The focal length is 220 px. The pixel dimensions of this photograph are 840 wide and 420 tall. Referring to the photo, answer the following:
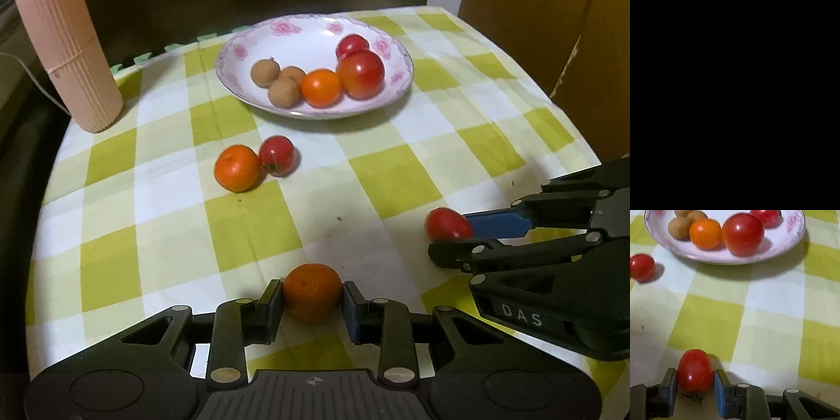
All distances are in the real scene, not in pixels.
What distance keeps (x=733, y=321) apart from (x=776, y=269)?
0.252 ft

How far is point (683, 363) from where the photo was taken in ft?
0.446

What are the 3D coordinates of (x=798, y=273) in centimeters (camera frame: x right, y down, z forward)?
(6.8, -4.3, 23.3)

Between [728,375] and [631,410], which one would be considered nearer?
[631,410]

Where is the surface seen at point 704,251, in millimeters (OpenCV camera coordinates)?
(-30, -67, 230)

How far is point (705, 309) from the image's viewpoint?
204mm

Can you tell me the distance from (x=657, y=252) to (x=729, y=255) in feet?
0.265

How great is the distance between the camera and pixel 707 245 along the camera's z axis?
0.725ft

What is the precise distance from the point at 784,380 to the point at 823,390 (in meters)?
0.036

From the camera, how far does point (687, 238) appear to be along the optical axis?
0.778 ft

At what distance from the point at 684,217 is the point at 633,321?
4.83 inches

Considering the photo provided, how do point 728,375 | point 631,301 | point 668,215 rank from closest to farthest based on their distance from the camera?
point 728,375
point 631,301
point 668,215

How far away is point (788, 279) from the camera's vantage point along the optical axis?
22.9 cm

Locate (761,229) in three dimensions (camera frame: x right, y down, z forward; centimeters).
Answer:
(2.8, -8.1, 20.7)

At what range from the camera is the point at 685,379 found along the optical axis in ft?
0.423

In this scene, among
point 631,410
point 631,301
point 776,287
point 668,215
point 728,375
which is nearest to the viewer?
point 631,410

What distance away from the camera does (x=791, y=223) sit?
0.803 ft

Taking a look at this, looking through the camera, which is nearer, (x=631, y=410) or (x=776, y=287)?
(x=631, y=410)

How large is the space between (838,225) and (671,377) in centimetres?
29.7

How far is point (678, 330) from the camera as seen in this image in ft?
0.627

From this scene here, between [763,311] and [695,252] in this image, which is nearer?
[763,311]

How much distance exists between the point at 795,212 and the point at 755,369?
18.6 cm

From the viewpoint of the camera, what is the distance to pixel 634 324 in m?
0.189
